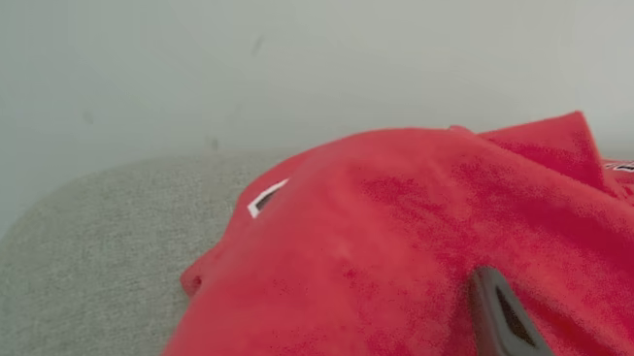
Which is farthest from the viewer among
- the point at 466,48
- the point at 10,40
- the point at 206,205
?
the point at 466,48

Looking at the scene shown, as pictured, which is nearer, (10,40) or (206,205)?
(206,205)

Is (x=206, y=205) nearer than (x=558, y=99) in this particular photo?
Yes

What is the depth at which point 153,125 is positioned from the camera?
1.275 ft

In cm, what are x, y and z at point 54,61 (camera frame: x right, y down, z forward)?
(-17.2, -7.5, 34.6)

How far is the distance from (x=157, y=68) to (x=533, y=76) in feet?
1.026

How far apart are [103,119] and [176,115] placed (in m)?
0.050

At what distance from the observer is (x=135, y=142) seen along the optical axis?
15.53 inches

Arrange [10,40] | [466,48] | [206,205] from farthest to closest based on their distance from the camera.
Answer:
[466,48] > [10,40] > [206,205]

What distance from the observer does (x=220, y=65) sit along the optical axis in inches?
14.51

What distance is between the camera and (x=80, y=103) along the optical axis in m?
0.367

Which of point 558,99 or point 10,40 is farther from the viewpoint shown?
point 558,99

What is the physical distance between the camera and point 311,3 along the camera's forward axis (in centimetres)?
35.2

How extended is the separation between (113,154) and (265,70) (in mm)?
138

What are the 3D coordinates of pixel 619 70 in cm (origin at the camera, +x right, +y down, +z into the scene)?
(28.9, -10.6, 43.2)

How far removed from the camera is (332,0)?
0.352 meters

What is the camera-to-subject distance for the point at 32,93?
35.7 centimetres

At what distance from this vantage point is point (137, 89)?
369 mm

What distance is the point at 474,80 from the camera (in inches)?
16.31

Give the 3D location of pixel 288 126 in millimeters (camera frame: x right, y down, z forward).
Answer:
(-24, -42, 412)

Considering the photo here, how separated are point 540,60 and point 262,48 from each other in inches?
9.47

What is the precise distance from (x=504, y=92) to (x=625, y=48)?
12.2cm

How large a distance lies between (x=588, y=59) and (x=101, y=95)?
1.335ft
